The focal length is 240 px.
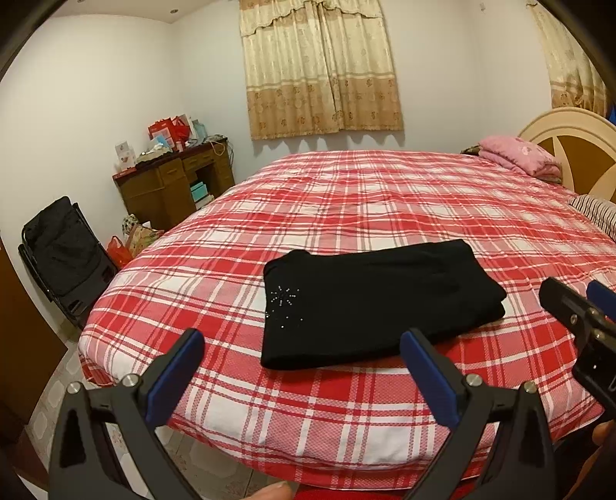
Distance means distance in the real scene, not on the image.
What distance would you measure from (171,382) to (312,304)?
206 millimetres

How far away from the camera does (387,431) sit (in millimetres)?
169

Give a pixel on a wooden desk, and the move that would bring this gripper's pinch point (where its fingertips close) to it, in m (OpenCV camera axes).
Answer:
(173, 189), offset (-0.991, -0.605, 1.466)

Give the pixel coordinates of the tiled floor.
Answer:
[58, 385]

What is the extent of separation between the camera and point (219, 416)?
0.638 feet

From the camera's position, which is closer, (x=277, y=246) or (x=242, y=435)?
(x=242, y=435)

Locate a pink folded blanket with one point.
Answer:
(520, 156)

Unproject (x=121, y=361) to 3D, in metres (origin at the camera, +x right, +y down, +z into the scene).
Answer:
(-0.237, 0.132, 0.225)

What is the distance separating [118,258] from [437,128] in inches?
118.36

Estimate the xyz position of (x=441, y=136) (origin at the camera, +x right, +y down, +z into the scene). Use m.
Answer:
(1.399, -1.243, 1.785)

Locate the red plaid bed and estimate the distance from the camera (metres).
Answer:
(385, 200), 0.570 metres

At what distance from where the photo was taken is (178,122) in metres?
1.860

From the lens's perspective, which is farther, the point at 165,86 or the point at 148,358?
the point at 165,86

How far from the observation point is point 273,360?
220 mm

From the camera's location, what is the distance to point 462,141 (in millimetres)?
1728

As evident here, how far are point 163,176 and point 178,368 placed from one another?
1842 millimetres

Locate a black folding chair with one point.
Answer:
[62, 254]

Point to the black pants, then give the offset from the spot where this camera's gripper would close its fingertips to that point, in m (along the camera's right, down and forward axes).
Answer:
(377,300), offset (0.090, 0.010, 0.130)

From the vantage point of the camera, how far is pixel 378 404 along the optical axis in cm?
19.4

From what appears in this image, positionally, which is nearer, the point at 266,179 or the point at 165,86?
the point at 266,179

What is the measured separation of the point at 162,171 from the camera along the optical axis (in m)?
1.456

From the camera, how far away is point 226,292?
12.90 inches

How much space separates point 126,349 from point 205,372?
0.129 meters
